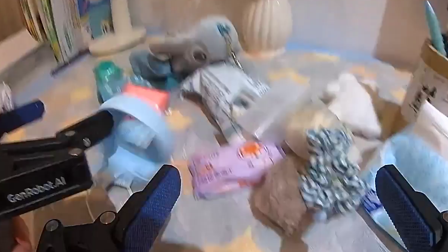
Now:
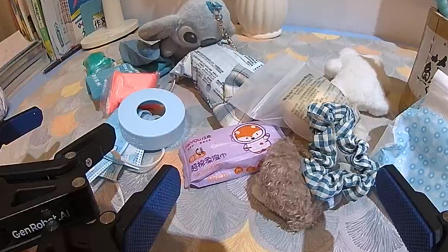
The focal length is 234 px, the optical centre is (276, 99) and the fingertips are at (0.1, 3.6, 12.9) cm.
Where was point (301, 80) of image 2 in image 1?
[302, 105]
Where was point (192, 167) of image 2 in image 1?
[201, 180]
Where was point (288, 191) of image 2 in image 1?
[287, 204]
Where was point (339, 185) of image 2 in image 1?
[332, 201]
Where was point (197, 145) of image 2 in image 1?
[206, 160]
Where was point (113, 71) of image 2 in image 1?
[125, 83]
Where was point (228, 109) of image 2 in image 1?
[235, 128]
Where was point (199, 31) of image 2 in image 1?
[209, 52]
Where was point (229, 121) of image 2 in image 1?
[235, 139]
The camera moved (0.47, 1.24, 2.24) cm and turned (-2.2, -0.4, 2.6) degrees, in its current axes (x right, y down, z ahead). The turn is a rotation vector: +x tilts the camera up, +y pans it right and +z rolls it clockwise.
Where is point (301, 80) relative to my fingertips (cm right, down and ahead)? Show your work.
Same point in image 1: (302, 105)
Lens distortion: small
Corrected for the turn = (302, 105) rotated by (2.2, 0.4, -2.6) degrees = (304, 95)
Parallax in y = 95 - 80 = 15 px
Pixels from centre = 95 - 99 = -4 px
Depth = (focal length · move down - pixels from centre · move ahead) / parallax = (234 · 1.24 - (-4) · 2.24) / 15 = (290.16 - (-8.96)) / 15 = 299.12 / 15 = 19.9 cm
Right of the camera = (x - centre x) · depth / focal length = (301 - 276) · 19.9 / 234 = 2.1 cm
Down from the camera = (y - centre y) · depth / focal length = (80 - 99) · 19.9 / 234 = -1.6 cm
From the fingertips = (right, down, depth) - fingertips = (2.1, -1.6, 19.9) - (0.1, 3.6, 12.9) = (2.0, -5.2, 7.0) cm
Between the fingers? no
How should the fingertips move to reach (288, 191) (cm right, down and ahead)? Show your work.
Same point in image 1: (287, 204)
Lens distortion: small
Corrected for the turn = (287, 204) rotated by (2.2, 0.4, -2.6) degrees = (293, 193)
Parallax in x = 293 - 288 = 5 px, too small to triangulate
Depth ≈ 13.7 cm
Right of the camera ≈ 0.8 cm
Down from the camera ≈ 5.7 cm
From the fingertips = (right, down, depth) - fingertips = (0.8, 5.7, 13.7) - (0.1, 3.6, 12.9) = (0.7, 2.1, 0.8) cm
Between the fingers? no
